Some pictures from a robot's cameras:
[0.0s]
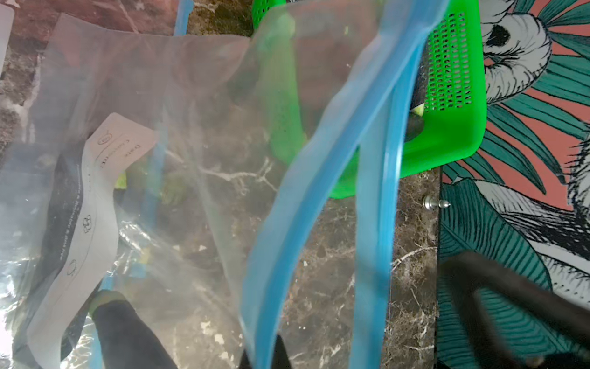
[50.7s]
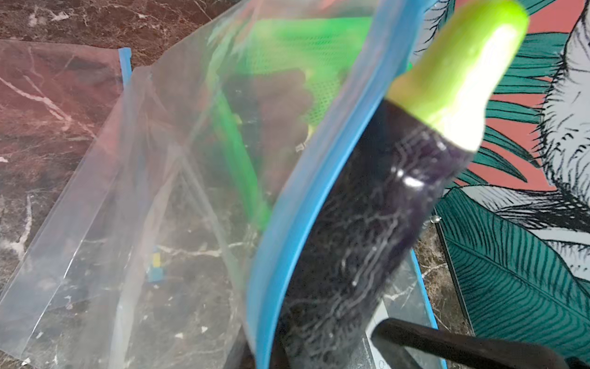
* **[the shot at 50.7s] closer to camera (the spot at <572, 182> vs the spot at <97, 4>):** The spot at <97, 4>
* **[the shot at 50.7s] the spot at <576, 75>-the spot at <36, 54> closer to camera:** The spot at <36, 54>
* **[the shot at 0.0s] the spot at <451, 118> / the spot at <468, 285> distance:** 458 mm
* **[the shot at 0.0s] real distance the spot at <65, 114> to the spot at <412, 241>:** 529 mm
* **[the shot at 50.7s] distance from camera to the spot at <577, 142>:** 530 mm
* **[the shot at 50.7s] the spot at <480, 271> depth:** 653 mm
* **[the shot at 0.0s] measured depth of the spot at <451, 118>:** 525 mm
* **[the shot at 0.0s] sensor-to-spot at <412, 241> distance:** 568 mm
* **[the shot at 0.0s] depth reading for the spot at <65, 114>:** 251 mm
